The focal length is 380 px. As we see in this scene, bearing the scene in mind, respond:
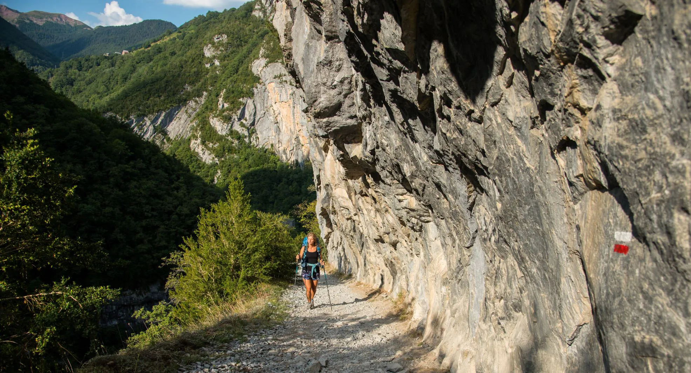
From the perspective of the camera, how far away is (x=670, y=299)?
5.71 feet

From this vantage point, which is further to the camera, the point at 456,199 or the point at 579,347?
the point at 456,199

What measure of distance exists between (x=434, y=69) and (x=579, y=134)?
221 cm

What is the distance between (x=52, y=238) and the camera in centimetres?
698

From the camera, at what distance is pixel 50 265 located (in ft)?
24.7

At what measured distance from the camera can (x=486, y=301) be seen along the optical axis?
4398 millimetres

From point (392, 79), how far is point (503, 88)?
104 inches

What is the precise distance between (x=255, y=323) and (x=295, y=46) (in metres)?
7.80

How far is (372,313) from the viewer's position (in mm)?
9320

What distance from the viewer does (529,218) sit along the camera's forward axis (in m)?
3.20

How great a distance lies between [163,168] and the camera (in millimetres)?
52250

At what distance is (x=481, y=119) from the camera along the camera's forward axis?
3.73 meters

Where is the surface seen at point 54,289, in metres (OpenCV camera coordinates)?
(-5.27, 1.86, 6.84)

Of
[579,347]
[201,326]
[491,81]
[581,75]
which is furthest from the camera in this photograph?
[201,326]

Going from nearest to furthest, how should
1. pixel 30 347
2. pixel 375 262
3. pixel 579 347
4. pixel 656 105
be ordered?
pixel 656 105
pixel 579 347
pixel 30 347
pixel 375 262

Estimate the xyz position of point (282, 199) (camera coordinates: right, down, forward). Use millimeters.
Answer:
(-13123, 2755, 78250)

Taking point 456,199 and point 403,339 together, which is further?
point 403,339

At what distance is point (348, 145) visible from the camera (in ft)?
35.2

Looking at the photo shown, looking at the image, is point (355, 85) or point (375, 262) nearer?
point (355, 85)

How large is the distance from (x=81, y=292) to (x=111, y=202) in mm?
36312

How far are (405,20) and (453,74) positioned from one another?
0.86 metres

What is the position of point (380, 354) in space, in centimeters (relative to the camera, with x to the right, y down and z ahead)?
(55, 263, 593)

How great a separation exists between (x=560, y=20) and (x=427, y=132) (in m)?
3.35
